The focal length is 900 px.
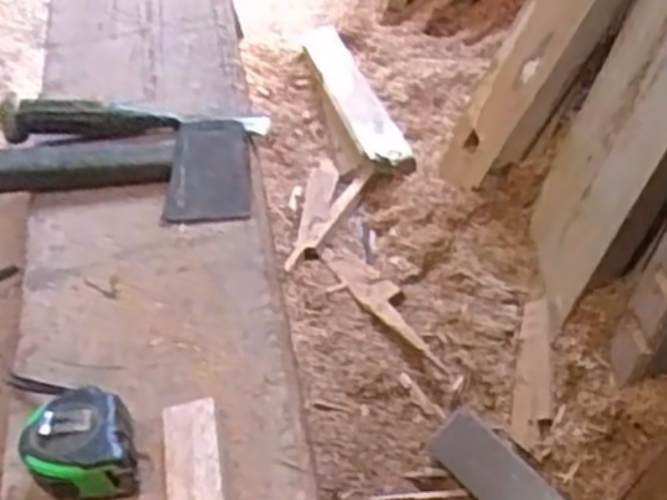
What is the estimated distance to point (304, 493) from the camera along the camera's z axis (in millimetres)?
626

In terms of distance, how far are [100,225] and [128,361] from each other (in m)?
0.165

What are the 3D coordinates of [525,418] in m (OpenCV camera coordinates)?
(0.251, 0.222, 1.158)

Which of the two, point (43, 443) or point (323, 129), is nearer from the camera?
point (43, 443)

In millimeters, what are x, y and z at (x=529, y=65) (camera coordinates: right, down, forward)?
(292, -274, 1335)

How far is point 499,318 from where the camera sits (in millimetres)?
1282

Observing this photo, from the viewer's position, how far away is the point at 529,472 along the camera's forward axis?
1.106m

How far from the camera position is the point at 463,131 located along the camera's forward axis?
4.817 ft

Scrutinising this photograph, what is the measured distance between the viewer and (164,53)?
1062mm

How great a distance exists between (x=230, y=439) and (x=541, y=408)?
60.3 cm

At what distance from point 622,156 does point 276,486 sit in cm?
75.4

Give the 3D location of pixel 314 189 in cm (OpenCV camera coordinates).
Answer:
(-2.2, -10.3, 167.5)

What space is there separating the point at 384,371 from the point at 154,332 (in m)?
0.587

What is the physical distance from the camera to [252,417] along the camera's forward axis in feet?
2.235

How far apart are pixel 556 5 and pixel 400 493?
72.1 centimetres

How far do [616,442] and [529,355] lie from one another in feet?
0.643

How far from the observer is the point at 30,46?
2.331 metres

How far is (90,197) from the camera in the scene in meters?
0.897

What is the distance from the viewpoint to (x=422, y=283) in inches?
55.80
